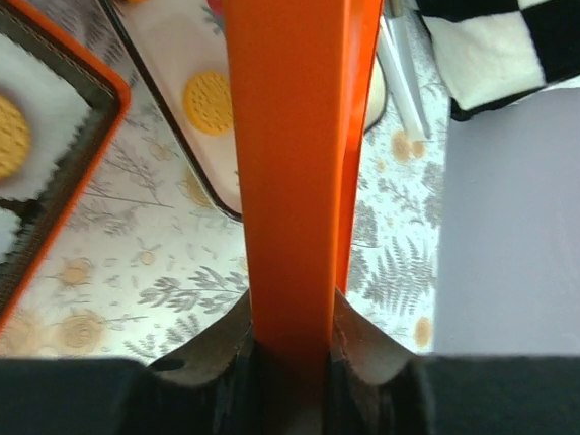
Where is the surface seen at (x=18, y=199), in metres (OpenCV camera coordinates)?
(-0.144, -0.009, 0.234)

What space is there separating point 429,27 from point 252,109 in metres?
0.563

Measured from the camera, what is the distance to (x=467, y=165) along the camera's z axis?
0.664 meters

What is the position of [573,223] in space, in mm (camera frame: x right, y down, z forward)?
(362, 7, 550)

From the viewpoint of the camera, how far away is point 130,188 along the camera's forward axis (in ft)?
0.979

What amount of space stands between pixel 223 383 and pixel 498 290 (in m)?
0.624

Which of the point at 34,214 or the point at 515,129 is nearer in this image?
the point at 34,214

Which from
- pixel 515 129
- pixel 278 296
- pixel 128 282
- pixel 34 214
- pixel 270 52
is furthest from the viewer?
pixel 515 129

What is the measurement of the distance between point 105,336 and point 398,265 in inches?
13.67

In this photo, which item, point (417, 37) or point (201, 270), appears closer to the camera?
point (201, 270)

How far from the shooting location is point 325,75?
2.43 inches

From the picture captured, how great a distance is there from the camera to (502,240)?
23.96 inches

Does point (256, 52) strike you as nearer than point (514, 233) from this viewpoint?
Yes

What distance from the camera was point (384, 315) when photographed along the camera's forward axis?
0.502m

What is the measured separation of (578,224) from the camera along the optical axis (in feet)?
1.791

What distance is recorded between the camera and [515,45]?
1.624ft

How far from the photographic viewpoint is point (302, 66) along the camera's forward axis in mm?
61

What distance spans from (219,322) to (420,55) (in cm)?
55.7

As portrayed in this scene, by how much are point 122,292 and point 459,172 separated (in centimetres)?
54.2

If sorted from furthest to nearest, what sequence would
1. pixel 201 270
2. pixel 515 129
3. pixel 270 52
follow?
pixel 515 129, pixel 201 270, pixel 270 52

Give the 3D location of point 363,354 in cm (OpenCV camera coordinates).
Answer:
(1.4, 2.5, 7.9)

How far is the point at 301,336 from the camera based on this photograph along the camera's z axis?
0.088m
